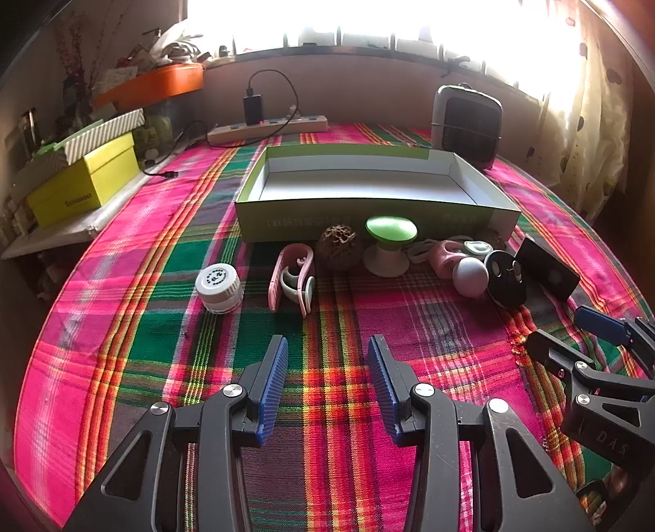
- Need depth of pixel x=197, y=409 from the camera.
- 2.7 inches
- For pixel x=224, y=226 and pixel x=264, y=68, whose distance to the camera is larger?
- pixel x=264, y=68
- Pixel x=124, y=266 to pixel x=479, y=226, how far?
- 12.4 inches
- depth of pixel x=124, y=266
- 6.9 inches
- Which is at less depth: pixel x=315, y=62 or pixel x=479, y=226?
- pixel x=479, y=226
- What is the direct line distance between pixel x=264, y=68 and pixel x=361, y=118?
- 11.5 inches
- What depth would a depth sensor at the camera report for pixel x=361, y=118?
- 22.2 inches
